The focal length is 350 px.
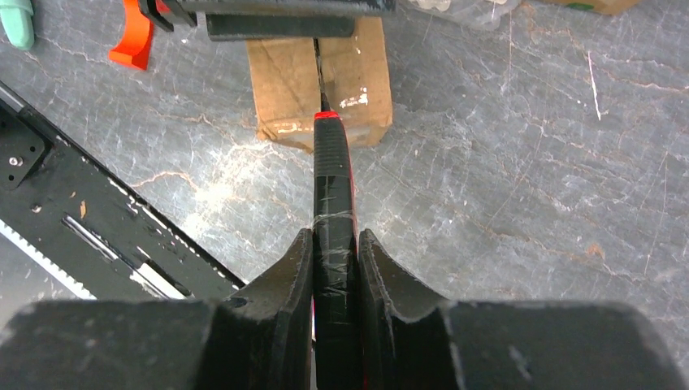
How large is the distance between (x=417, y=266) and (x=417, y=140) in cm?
13.1

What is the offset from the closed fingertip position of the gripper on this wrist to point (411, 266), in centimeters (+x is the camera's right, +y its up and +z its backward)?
(7.4, -5.7, -22.1)

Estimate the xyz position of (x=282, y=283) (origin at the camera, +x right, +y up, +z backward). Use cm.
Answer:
(-1.5, -2.2, -8.9)

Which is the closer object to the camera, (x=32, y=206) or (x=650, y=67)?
(x=650, y=67)

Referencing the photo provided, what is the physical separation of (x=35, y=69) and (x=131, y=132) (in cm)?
12.4

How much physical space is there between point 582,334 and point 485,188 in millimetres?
352

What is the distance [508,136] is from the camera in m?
0.36

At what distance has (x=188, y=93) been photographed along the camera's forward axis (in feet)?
1.21

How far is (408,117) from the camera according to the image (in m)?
0.36

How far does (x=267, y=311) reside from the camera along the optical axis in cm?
6.8

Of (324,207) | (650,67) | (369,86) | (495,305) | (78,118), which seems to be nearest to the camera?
(495,305)

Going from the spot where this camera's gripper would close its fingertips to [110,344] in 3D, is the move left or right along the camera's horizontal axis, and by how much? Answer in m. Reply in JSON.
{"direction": "left", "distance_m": 0.020}

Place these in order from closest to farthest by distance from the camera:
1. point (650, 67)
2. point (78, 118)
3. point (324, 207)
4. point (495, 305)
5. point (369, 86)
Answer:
point (495, 305) → point (324, 207) → point (369, 86) → point (650, 67) → point (78, 118)

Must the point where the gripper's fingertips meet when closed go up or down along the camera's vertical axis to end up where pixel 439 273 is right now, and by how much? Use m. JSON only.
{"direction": "down", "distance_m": 0.065}

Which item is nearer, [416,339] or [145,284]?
[416,339]

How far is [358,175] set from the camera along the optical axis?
0.37 meters

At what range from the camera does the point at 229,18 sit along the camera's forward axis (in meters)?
0.18

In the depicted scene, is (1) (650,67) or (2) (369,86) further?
(1) (650,67)

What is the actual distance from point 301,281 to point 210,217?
31.1 centimetres

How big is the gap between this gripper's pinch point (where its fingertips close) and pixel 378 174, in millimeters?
223

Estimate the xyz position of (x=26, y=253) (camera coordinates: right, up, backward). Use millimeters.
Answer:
(-351, -64, -386)

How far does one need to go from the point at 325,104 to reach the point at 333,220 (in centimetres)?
8.6

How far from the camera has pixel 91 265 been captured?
0.38 m

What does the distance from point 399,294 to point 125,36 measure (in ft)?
1.34

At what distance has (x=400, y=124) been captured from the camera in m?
0.36

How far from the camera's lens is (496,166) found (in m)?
0.36

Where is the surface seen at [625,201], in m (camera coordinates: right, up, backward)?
(0.289, -0.006, -0.356)
